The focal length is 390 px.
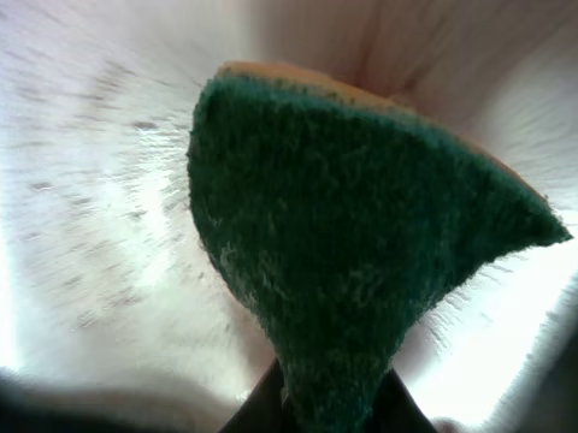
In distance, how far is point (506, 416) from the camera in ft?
0.39

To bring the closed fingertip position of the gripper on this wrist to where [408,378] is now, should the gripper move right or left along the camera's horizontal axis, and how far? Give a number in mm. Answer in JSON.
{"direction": "right", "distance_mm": 28}

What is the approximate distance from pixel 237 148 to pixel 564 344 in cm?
10.5

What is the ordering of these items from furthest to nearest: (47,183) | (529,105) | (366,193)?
(47,183) → (529,105) → (366,193)

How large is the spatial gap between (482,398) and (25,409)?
152 millimetres

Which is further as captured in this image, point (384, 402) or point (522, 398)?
point (522, 398)

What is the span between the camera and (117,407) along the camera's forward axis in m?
0.14

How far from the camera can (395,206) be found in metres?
0.06

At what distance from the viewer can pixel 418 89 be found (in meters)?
0.09

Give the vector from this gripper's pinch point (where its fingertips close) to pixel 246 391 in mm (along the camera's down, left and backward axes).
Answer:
(24, 23, -36)

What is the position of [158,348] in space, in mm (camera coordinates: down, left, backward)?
(42, 41, -128)

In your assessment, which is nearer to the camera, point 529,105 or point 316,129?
point 316,129

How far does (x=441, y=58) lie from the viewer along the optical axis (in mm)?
81

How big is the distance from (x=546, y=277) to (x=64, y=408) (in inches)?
6.34

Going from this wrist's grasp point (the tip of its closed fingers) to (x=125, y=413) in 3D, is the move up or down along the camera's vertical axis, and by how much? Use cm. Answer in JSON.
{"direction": "down", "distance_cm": 3.5}

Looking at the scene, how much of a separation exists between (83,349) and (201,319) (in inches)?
1.67

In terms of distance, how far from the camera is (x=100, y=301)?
12.3 cm

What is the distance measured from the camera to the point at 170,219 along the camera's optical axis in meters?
0.11

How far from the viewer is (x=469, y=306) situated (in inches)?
4.17

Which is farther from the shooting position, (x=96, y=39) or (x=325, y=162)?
(x=96, y=39)

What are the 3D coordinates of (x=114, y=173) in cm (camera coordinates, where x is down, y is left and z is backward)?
(-1.1, 4.4, -10.6)

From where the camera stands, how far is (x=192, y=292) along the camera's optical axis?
0.12 metres

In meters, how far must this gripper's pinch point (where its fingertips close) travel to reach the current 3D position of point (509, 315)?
0.06

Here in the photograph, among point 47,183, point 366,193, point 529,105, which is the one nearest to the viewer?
point 366,193

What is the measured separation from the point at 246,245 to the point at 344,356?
24 millimetres

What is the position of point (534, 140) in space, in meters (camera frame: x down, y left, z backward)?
(-0.018, -0.057, -0.085)
